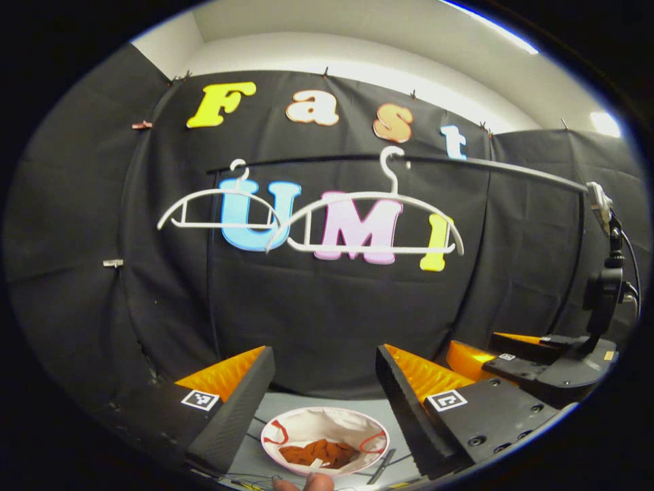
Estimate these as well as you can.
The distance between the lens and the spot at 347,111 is 0.849 m.
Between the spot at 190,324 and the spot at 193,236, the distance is 0.490 m.
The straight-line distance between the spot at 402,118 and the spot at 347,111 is 0.297 m.
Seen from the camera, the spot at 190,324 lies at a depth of 0.830 m.
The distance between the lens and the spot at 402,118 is 0.892 m.
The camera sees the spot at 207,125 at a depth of 0.717 m.
